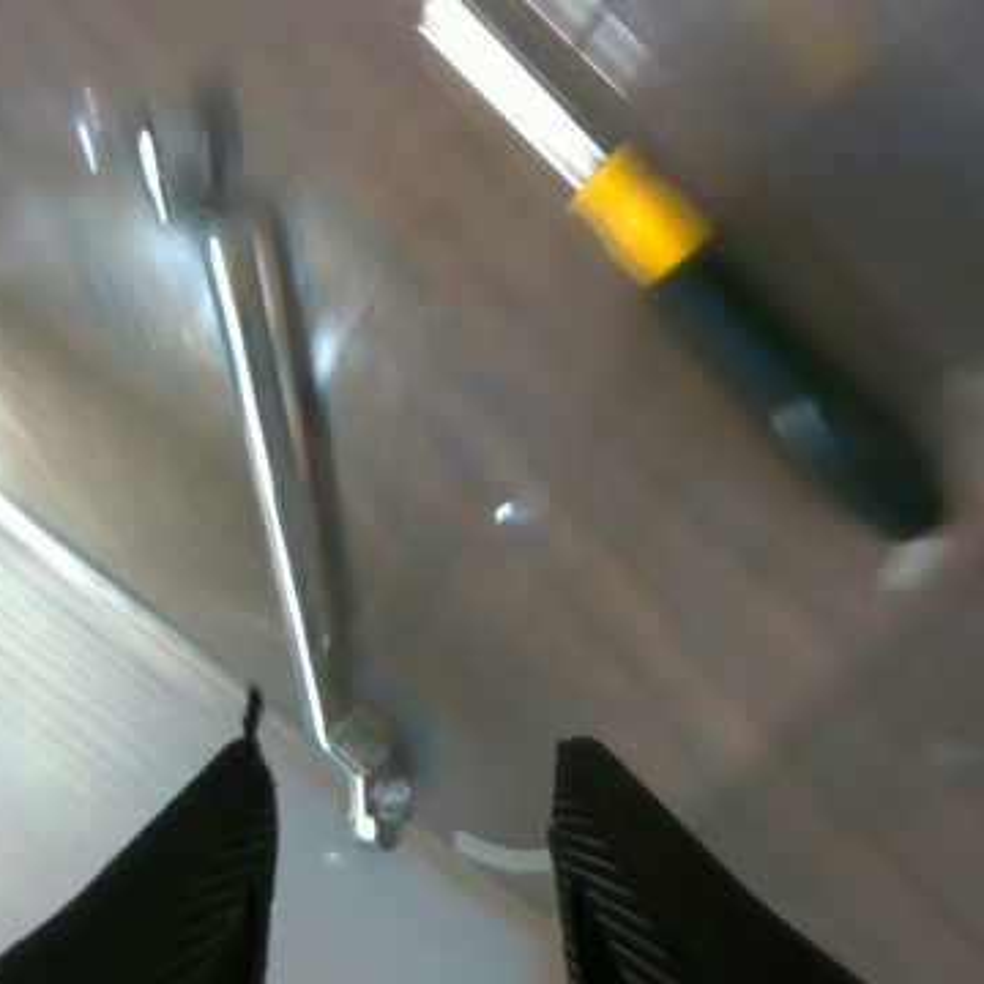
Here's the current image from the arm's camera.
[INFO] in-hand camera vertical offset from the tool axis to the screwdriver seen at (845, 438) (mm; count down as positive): -3
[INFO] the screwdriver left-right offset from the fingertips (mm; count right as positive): 91
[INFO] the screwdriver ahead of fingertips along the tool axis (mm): 103
